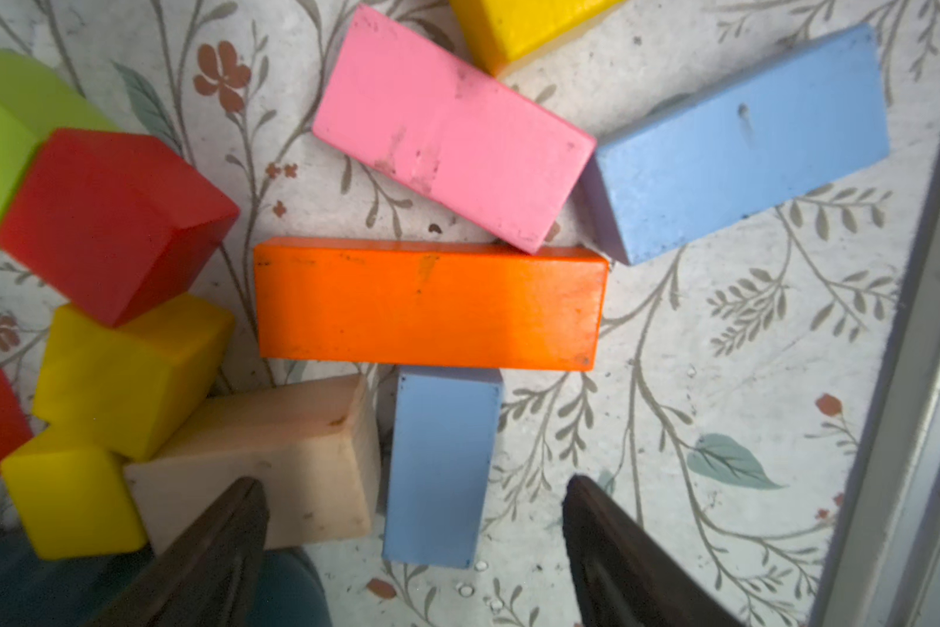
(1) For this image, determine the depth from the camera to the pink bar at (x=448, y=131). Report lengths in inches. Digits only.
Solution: 3.6
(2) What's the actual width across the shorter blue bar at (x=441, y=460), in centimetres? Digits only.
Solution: 2.9
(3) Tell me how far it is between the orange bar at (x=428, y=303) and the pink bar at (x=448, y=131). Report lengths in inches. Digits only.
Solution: 1.6
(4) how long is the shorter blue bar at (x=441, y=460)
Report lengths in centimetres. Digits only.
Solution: 6.0
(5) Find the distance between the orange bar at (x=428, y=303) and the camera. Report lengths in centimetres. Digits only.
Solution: 10.2
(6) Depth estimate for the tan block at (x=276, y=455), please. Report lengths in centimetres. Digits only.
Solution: 9.3
